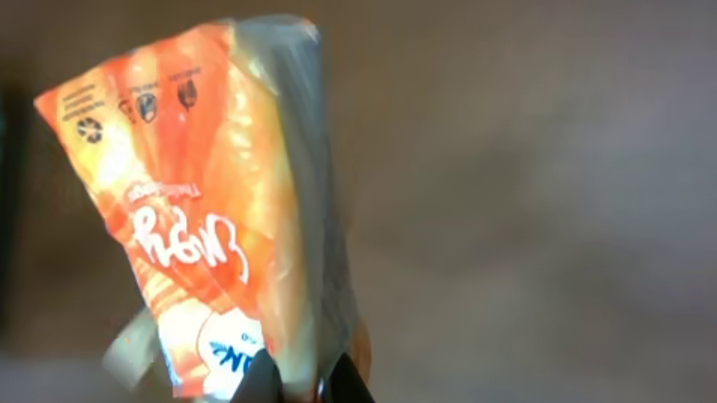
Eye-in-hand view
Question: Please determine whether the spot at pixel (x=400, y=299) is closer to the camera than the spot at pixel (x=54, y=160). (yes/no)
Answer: yes

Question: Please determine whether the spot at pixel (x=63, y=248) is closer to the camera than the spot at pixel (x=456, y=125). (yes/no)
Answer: no

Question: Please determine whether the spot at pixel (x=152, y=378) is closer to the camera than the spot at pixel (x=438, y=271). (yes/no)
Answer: no

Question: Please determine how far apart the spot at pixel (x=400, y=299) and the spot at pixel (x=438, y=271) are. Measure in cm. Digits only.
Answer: 3.5

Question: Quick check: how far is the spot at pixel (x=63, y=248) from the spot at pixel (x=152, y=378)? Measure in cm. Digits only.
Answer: 18.9

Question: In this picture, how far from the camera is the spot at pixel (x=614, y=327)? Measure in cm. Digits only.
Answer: 30.5

